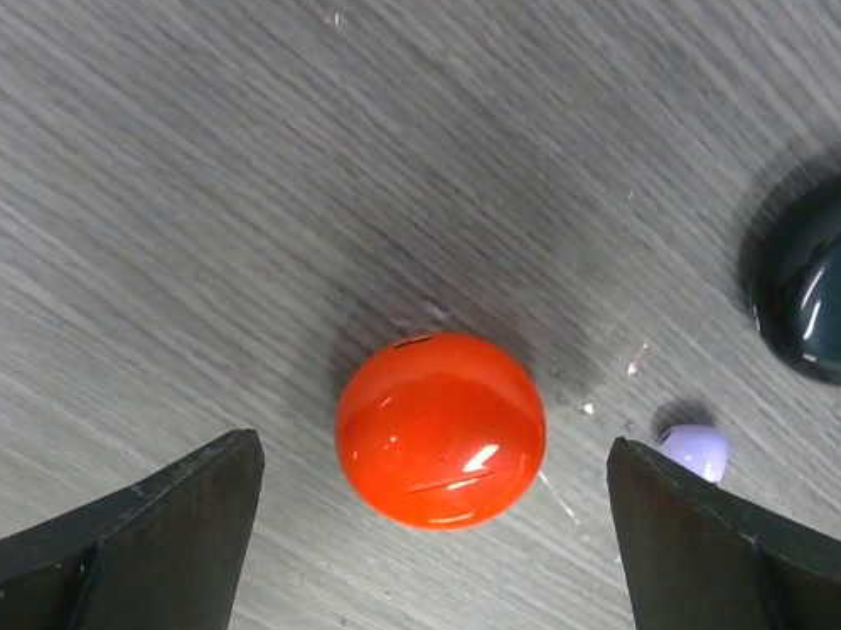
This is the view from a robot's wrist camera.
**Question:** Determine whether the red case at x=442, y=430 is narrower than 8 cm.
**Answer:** Yes

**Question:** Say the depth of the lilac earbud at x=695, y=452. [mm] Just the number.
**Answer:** 161

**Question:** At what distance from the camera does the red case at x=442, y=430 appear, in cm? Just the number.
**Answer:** 14

